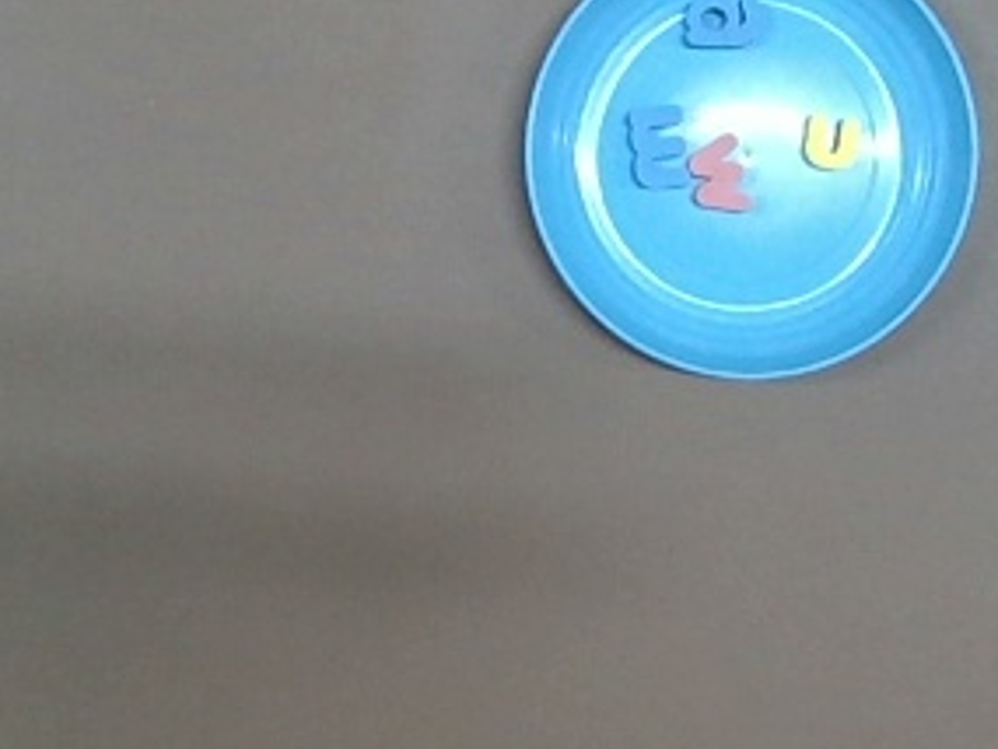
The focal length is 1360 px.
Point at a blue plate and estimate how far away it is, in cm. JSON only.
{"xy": [754, 106], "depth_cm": 60.5}
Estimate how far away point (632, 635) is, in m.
0.629
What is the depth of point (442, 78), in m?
0.609
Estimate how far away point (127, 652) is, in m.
0.630
